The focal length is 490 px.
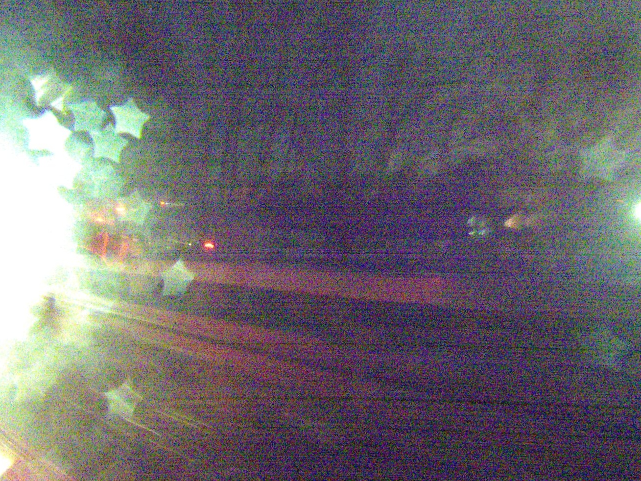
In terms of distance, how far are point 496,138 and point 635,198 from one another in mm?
4078

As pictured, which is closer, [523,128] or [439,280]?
[523,128]

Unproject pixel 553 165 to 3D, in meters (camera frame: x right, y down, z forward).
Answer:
(6.60, -2.10, 14.60)

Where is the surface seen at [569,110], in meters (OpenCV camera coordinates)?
(7.02, -3.60, 14.51)

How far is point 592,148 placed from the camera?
14535mm

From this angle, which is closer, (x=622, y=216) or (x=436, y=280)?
(x=622, y=216)

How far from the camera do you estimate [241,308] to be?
1599 centimetres

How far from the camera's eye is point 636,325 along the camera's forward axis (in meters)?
20.2

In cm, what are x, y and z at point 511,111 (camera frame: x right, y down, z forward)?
(541, -357, 1443)

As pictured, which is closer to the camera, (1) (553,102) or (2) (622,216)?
(1) (553,102)

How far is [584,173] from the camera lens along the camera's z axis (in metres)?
13.2

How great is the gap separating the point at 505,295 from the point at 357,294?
11.6 m

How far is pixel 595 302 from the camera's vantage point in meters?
31.6

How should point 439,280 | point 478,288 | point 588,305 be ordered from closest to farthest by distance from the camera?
point 588,305 < point 478,288 < point 439,280

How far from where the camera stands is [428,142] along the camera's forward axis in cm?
1597

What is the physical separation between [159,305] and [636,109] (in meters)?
14.0

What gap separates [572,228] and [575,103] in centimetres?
354

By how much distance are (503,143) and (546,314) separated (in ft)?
35.8

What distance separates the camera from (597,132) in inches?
618

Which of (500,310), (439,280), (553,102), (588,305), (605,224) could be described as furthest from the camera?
(439,280)

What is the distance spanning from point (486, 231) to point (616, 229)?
1397cm

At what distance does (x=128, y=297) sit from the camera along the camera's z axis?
600 inches

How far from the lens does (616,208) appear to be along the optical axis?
1480 centimetres
